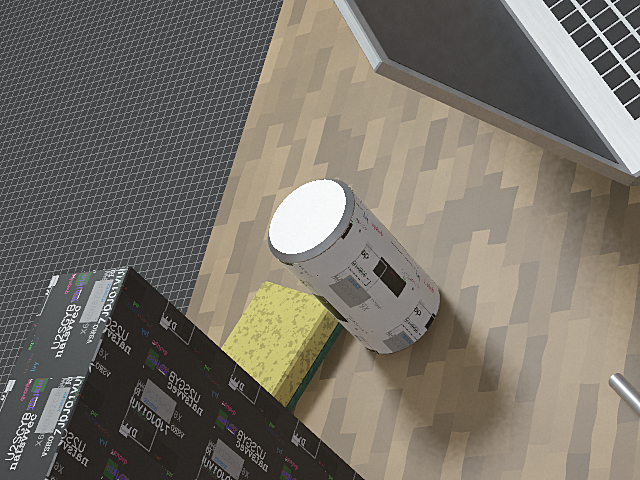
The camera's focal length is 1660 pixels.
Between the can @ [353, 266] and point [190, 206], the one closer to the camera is the can @ [353, 266].
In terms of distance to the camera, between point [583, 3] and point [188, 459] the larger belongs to point [583, 3].
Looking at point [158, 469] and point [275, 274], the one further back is point [275, 274].
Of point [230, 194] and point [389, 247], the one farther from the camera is point [230, 194].
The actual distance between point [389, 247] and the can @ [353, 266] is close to 3.4cm.
